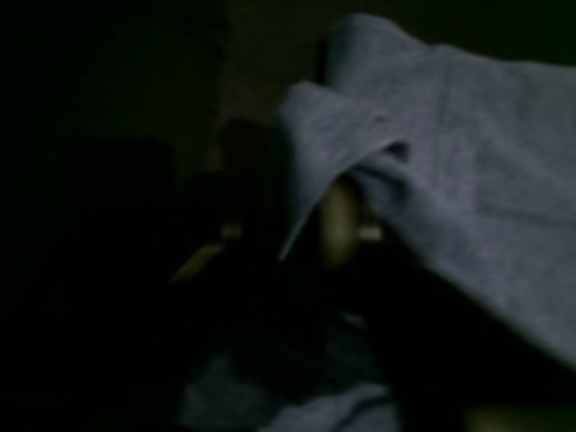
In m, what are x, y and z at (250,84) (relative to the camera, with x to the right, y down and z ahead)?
(-0.018, -0.062, 0.155)

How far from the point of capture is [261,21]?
16.6 cm

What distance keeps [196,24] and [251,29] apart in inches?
1.04

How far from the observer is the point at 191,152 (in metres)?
0.142

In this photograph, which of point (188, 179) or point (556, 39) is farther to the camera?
point (556, 39)

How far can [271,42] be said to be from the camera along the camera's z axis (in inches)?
6.42

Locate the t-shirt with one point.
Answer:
(503,198)

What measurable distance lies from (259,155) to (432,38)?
122mm

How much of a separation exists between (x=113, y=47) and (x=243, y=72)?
59 millimetres

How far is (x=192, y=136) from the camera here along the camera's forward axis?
0.144 metres

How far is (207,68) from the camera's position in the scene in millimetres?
154

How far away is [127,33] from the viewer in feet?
0.503

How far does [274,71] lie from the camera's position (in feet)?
0.521

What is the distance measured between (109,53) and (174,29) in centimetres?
3.2

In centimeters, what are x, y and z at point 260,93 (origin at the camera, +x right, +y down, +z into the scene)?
(-1.3, -5.8, 15.4)

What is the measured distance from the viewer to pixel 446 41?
0.588 feet
